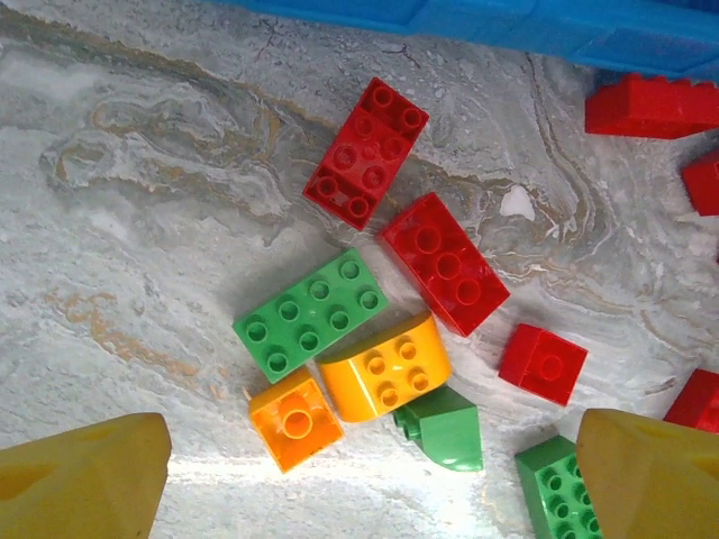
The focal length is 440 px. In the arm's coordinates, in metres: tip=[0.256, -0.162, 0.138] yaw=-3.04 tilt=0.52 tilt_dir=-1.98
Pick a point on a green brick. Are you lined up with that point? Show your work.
Green brick: pixel (306, 319)
Where the gripper would land: (307, 350)
Gap right in the picture ≈ 0.000 m
Gap up in the picture ≈ 0.014 m
Picture right, in the arm's axes = (cos(yaw), sin(yaw)) = (cos(-3.04), sin(-3.04)) = (-0.995, -0.101)
Picture up, in the arm's axes = (-sin(yaw), cos(yaw)) = (0.101, -0.995)
Move = gap right × picture right + gap up × picture up = 0.000 × (-0.995, -0.101) + 0.014 × (0.101, -0.995) = (0.001, -0.014) m
Target = tip + move = (0.256, -0.162) + (0.001, -0.014) = (0.257, -0.176) m
Length of the move = √(0.001² + (-0.014)²) = 0.014 m
Lined up (within 0.02 m)? 0.014 < 0.02, so yes
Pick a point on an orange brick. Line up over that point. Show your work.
Orange brick: pixel (296, 423)
Where the gripper would land: (307, 350)
Gap right in the picture ≈ -0.004 m
Gap up in the picture ≈ -0.033 m
Picture right, in the arm's axes = (cos(yaw), sin(yaw)) = (cos(-3.04), sin(-3.04)) = (-0.995, -0.101)
Picture up, in the arm's axes = (-sin(yaw), cos(yaw)) = (0.101, -0.995)
Move = gap right × picture right + gap up × picture up = -0.004 × (-0.995, -0.101) + (-0.033) × (0.101, -0.995) = (0.001, 0.033) m
Target = tip + move = (0.256, -0.162) + (0.001, 0.033) = (0.257, -0.129) m
Length of the move = √(0.001² + 0.033²) = 0.033 m
Lined up before the move (within 0.02 m)? 0.033 ≥ 0.02, so no
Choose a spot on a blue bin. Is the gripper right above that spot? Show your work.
Blue bin: pixel (667, 38)
Where the gripper would land: (307, 350)
Gap right in the picture ≈ 0.160 m
Gap up in the picture ≈ 0.140 m
Picture right, in the arm's axes = (cos(yaw), sin(yaw)) = (cos(-3.04), sin(-3.04)) = (-0.995, -0.101)
Picture up, in the arm's axes = (-sin(yaw), cos(yaw)) = (0.101, -0.995)
Move = gap right × picture right + gap up × picture up = 0.160 × (-0.995, -0.101) + 0.140 × (0.101, -0.995) = (-0.145, -0.155) m
Target = tip + move = (0.256, -0.162) + (-0.145, -0.155) = (0.111, -0.317) m
Length of the move = √((-0.145)² + (-0.155)²) = 0.212 m
Lined up (within 0.02 m)? 0.212 ≥ 0.02, so no
